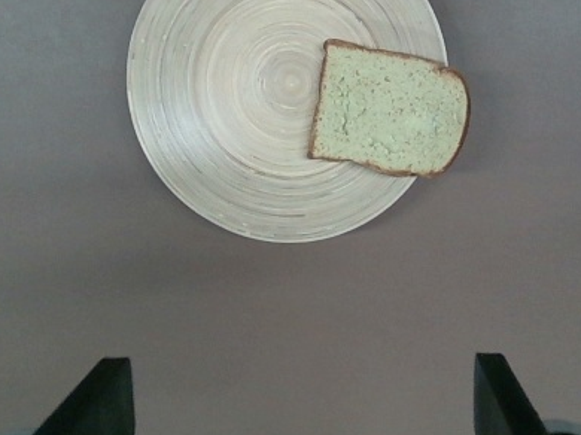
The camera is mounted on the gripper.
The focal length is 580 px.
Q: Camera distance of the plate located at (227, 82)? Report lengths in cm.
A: 57 cm
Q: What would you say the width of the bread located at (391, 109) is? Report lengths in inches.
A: 6 in
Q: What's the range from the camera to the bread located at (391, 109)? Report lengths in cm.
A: 53 cm
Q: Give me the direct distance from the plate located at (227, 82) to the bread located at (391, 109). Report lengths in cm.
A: 16 cm
